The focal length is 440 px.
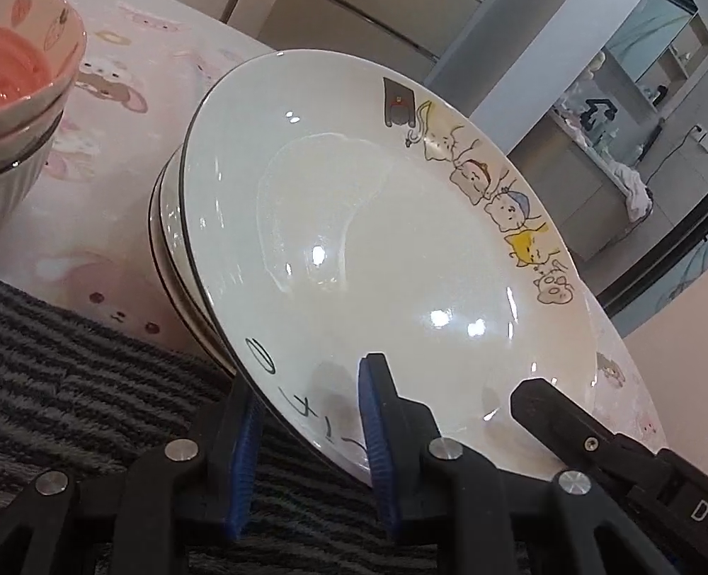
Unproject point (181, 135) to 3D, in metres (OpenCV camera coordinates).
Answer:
(-0.112, -0.099, 0.256)

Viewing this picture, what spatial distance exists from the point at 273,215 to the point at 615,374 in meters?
0.503

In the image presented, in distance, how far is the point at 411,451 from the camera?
81 mm

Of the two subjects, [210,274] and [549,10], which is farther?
[549,10]

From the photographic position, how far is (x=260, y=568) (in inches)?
4.00

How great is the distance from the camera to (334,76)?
6.80 inches

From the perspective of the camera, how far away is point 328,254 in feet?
0.519

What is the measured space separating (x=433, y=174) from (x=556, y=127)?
5.064 ft

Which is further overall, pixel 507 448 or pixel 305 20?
pixel 305 20

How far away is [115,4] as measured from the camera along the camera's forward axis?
31.8 cm

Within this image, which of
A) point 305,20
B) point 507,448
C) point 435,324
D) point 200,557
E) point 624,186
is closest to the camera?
point 200,557

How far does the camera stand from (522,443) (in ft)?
0.500

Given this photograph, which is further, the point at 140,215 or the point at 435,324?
the point at 140,215

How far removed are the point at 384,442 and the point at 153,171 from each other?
0.684 feet

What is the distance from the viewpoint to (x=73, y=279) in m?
0.154

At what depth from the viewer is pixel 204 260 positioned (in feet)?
0.326

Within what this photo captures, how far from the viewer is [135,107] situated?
24.6 centimetres

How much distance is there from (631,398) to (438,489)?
21.08 inches

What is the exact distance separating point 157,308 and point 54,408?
0.078 meters

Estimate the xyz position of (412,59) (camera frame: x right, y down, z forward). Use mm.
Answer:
(189, -674, 1164)

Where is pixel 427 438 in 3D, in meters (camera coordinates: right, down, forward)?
(0.016, 0.031, 0.085)

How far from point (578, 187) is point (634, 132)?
0.718 metres

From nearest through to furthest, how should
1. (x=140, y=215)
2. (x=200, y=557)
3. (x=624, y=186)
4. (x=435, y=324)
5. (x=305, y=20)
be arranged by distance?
1. (x=200, y=557)
2. (x=435, y=324)
3. (x=140, y=215)
4. (x=305, y=20)
5. (x=624, y=186)
